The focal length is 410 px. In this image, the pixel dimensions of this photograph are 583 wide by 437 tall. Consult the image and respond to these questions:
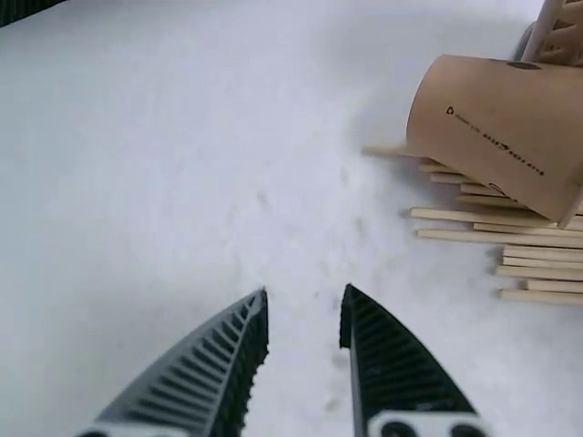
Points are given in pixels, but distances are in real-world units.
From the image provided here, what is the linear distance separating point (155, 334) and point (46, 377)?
0.07m

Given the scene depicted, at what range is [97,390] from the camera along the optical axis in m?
0.23

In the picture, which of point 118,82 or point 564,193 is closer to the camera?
point 564,193

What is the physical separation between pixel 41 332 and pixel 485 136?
26.3cm

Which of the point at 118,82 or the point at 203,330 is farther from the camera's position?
the point at 118,82

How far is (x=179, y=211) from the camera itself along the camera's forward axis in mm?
250

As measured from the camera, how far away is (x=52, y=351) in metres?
0.24

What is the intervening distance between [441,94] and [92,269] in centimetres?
21.6

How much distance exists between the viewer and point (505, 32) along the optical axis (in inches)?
9.42

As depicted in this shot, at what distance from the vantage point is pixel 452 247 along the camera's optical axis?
0.22 m

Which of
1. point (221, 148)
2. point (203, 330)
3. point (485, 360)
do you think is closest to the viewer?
point (203, 330)

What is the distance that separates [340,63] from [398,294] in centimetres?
14.2

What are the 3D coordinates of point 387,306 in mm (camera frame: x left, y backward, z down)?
(-55, -216, 48)

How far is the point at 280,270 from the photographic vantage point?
23.0cm

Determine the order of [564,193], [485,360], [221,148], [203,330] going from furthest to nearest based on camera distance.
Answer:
[221,148] → [485,360] → [564,193] → [203,330]

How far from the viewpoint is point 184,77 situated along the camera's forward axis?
0.27m

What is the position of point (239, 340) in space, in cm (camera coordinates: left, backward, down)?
(1.1, -10.7, 3.3)

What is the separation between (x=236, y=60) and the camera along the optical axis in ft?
0.89

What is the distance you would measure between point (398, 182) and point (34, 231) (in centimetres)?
22.9

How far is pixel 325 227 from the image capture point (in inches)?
9.09

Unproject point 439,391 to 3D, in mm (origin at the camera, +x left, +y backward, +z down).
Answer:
(-33, -87, 37)

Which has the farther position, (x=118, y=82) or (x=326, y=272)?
(x=118, y=82)

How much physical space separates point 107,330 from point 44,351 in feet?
0.14
